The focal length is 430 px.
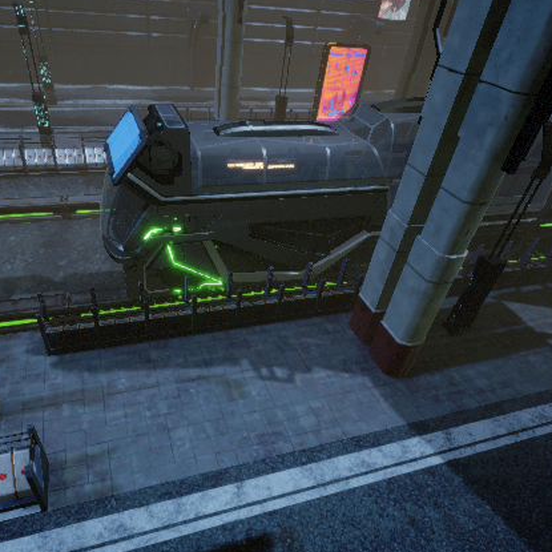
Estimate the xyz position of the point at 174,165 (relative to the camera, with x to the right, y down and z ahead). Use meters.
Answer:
(-2.54, -2.66, 10.74)

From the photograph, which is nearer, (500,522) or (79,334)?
(500,522)

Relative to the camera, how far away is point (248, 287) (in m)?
13.5

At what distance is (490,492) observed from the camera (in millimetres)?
8644

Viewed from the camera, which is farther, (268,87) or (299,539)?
(268,87)

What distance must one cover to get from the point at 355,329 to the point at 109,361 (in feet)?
21.7

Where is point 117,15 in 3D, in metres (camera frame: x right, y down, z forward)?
(-10.15, -16.23, 28.34)

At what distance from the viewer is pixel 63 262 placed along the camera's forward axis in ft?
48.8

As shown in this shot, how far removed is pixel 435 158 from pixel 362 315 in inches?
170

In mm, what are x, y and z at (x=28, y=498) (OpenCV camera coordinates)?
(-4459, 3998, 6907)

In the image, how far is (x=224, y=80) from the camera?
68.7ft

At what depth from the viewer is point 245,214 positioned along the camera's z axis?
1141 cm

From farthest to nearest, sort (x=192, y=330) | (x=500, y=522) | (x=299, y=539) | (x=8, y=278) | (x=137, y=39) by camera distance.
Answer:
(x=137, y=39), (x=8, y=278), (x=192, y=330), (x=500, y=522), (x=299, y=539)

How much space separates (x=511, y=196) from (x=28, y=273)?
662 inches

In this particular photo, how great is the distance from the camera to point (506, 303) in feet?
47.5

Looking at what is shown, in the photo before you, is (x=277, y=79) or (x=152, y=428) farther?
(x=277, y=79)

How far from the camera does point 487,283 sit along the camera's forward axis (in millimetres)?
11714

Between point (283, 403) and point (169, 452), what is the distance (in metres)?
2.87

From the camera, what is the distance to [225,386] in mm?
9922

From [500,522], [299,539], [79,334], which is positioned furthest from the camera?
[79,334]

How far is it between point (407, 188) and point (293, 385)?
203 inches

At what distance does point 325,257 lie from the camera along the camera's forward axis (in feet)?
43.9

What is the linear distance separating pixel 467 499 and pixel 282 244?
25.4ft
